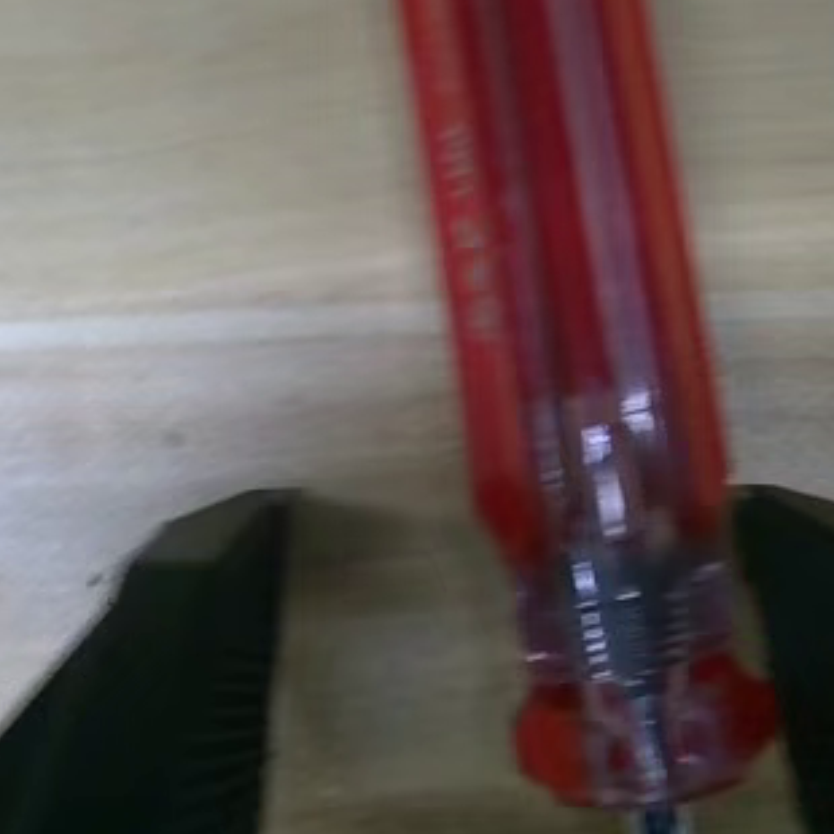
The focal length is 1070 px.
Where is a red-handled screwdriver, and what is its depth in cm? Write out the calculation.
Pixel: (595, 431)
Edge pixels: (469, 464), (718, 422)
Size in pixels = sqrt((718 - 469)^2 + (464 - 422)^2) = 253 px
Actual size ≈ 2.4 cm
Distance = focal length * actual size / size in pixels = 1070 * 2.4 / 253 = 10.2 cm
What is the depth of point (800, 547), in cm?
9.0
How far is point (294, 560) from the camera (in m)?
0.108
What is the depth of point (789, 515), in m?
0.093
